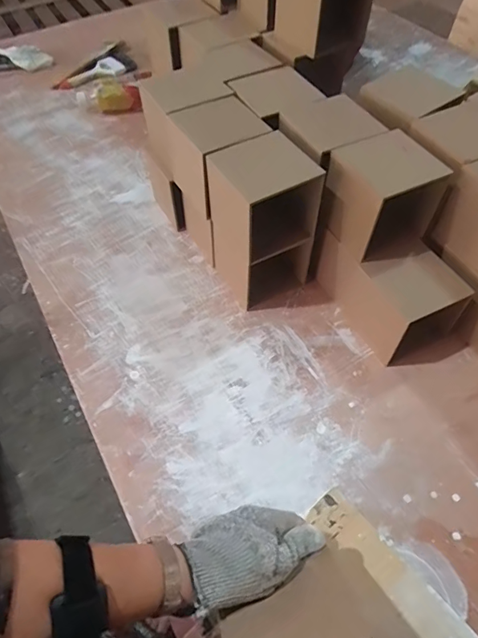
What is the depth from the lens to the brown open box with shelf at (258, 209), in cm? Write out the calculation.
Edges: (265, 133), (265, 300)
Physical size across the line of sight ≈ 24.6 cm
Size in the image = 300 - 133 = 167 px
Focal length ≈ 430 px
Distance from the camera = focal length · physical size / size in the image = 430 · 24.6 / 167 = 63.3 cm
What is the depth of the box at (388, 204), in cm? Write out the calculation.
Edges: (388, 132), (388, 255)
Physical size across the line of sight ≈ 16.9 cm
Size in the image = 255 - 132 = 123 px
Distance from the camera = focal length · physical size / size in the image = 430 · 16.9 / 123 = 59.1 cm
